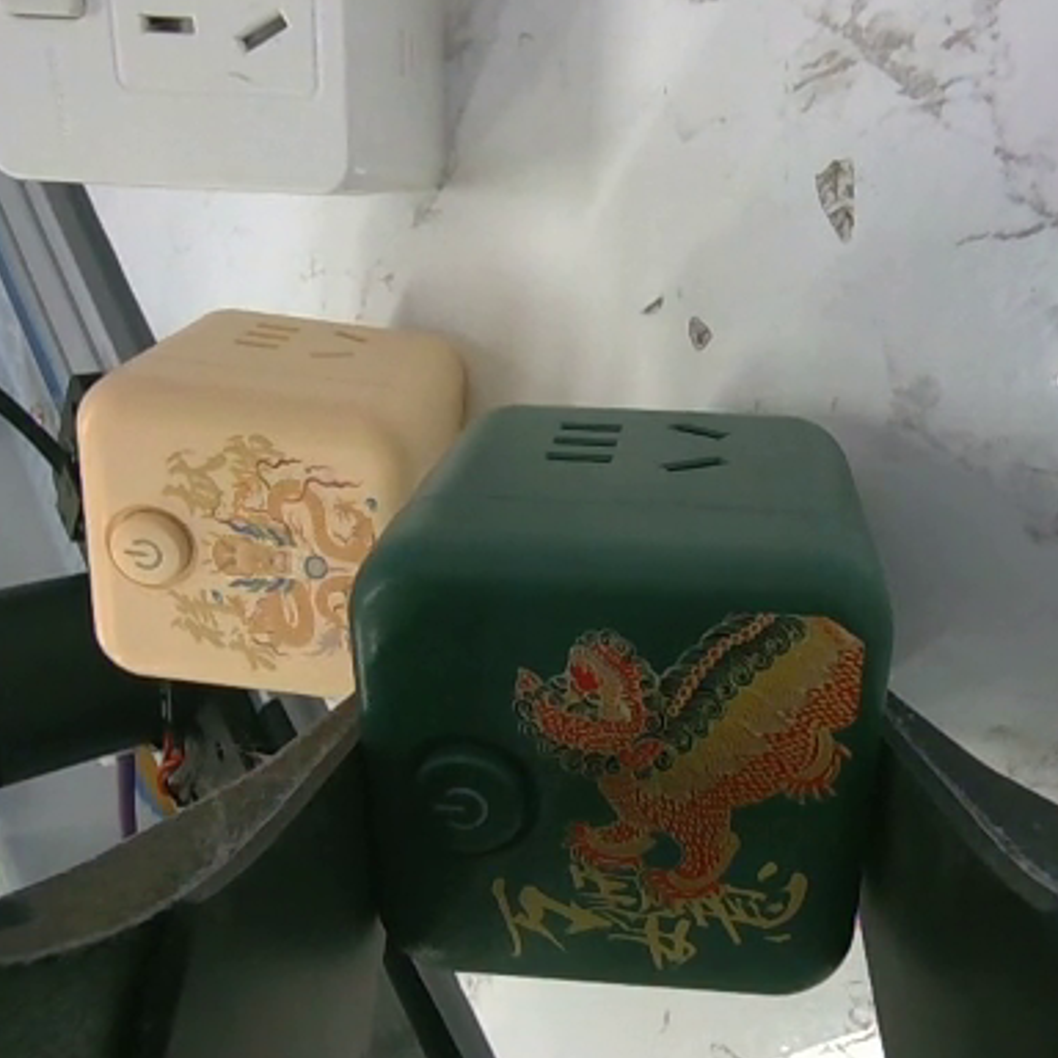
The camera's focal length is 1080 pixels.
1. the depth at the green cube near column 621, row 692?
10.9 cm
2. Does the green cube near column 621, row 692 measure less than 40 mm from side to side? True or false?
false
